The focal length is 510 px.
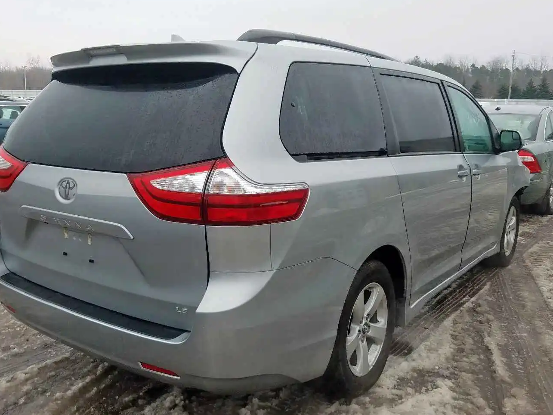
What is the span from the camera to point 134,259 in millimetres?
2149

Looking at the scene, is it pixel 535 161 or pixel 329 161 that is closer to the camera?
pixel 329 161

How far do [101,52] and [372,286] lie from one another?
1.88m

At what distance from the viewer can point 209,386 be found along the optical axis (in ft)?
6.91

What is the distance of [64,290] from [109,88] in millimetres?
1024

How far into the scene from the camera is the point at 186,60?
2.27 metres

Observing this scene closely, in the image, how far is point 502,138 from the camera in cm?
474

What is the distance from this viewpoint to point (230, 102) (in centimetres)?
213

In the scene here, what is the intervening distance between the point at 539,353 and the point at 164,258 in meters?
2.79

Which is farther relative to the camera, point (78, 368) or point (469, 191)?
point (469, 191)

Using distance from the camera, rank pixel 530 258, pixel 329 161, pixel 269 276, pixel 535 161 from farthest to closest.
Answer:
pixel 535 161, pixel 530 258, pixel 329 161, pixel 269 276

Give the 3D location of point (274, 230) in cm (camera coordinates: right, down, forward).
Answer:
(-1, 9, 205)

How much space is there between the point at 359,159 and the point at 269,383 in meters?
1.21

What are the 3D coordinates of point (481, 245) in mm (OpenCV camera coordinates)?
(1758, 329, 4414)

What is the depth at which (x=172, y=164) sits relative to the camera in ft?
6.77

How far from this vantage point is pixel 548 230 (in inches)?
284

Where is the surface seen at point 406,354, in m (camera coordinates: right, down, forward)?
(0.87, 0.99, 3.42)

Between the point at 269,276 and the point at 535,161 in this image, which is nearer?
the point at 269,276

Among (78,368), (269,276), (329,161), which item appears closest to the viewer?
(269,276)

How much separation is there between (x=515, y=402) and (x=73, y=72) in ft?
10.0

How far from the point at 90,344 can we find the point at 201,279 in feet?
2.31

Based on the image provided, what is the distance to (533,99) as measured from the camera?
69522 millimetres

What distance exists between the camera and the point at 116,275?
87.6 inches
